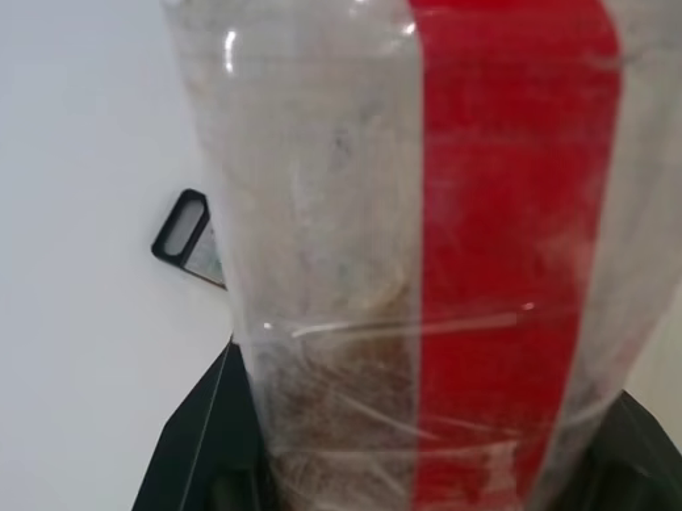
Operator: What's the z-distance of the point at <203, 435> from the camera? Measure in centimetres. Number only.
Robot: 6.5
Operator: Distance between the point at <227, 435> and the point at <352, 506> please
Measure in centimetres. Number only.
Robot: 1.8
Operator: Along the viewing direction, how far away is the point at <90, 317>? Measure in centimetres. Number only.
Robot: 50.1
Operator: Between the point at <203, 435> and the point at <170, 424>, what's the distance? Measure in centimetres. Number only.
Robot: 1.3
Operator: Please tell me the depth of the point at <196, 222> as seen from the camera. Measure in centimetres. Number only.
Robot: 53.4
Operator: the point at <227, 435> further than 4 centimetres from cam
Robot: yes
